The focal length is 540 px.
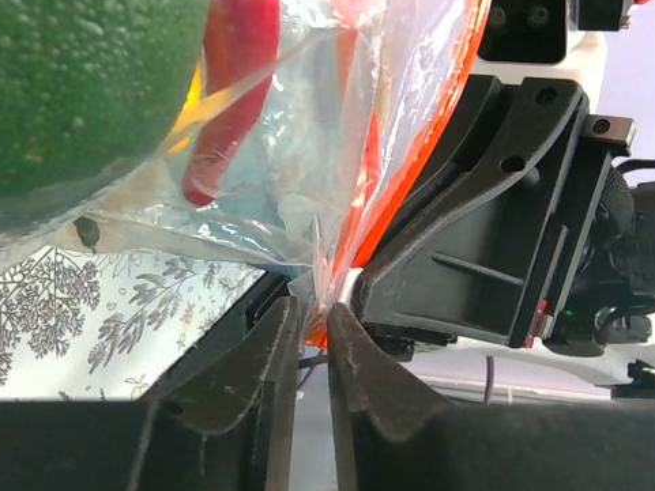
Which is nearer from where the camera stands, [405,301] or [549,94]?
[405,301]

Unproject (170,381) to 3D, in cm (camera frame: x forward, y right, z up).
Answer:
(31.6, -9.3, -8.1)

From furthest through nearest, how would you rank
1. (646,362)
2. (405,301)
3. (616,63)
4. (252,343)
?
1. (616,63)
2. (646,362)
3. (405,301)
4. (252,343)

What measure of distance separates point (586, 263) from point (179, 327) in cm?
22.9

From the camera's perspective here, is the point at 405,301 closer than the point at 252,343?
No

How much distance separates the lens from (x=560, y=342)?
12.52 inches

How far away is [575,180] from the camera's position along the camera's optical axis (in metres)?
0.208

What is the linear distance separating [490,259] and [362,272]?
71 mm

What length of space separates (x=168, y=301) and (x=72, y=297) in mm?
81

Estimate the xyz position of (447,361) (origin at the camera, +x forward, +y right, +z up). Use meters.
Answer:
(0.804, 0.180, -0.174)

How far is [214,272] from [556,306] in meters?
0.229

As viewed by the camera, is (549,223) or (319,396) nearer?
(549,223)

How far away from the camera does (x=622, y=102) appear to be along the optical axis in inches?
25.94

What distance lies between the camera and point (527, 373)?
0.747m

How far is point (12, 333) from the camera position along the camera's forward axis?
198 mm

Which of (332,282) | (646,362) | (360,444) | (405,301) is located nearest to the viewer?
(360,444)

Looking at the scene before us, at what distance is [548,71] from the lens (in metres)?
0.224

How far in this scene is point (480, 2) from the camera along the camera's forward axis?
12.6 centimetres

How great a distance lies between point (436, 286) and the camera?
17.5cm

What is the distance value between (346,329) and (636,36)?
67.7 cm

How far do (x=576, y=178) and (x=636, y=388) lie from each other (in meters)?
0.369

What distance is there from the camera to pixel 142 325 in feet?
0.929

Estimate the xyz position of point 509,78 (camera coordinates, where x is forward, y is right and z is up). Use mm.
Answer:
(231, 79, 72)
